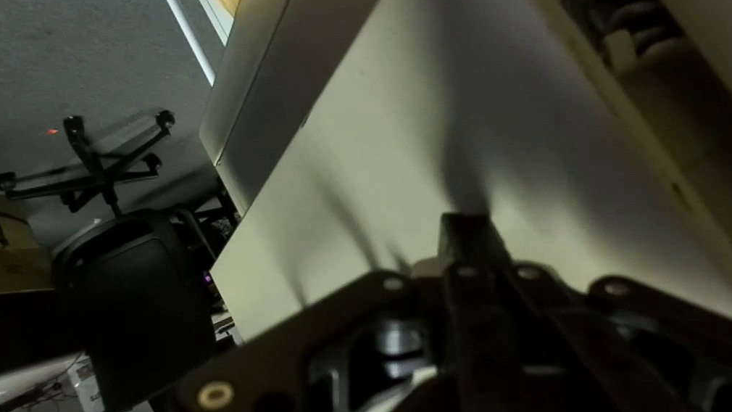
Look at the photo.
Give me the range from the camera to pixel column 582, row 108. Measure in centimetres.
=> 13.2 cm
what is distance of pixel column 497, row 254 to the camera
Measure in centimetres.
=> 14.0 cm
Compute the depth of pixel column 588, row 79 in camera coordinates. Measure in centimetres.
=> 12.9 cm
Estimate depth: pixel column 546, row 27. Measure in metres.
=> 0.132 m
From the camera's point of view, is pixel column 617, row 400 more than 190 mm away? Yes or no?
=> no
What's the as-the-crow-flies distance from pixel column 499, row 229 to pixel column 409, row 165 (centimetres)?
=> 4.0 cm
